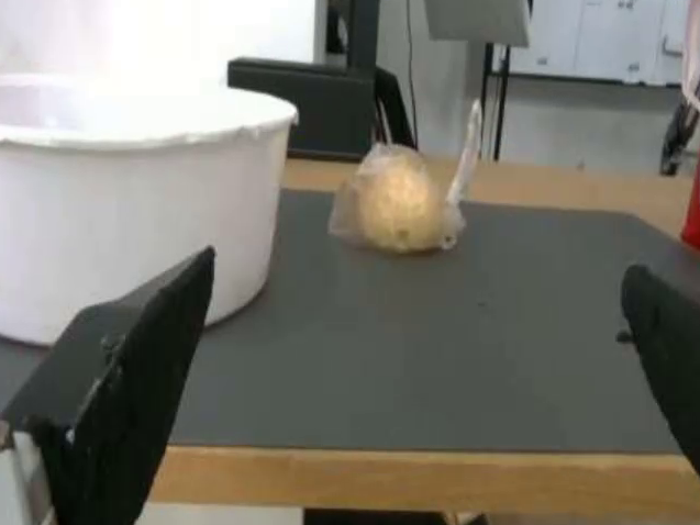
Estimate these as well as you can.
[request] Taking depth into account, what's the distance between pixel <299, 204> and pixel <547, 91> (cm)? Just the number.
[reply] 274.0
[request] Does pixel <399, 245> appear closer to the camera than pixel <239, 433> in this picture?
[reply] No
[request] What is the range offset of pixel <547, 91> behind pixel <299, 204> (cm)? Just the number.
[reply] 238.8
[request] How far from the camera would you say pixel <333, 162> is (cm)? Just the number.
[reply] 76.8
[request] Determine whether pixel <130, 382> or pixel <292, 377> is closer to the camera.
[reply] pixel <130, 382>
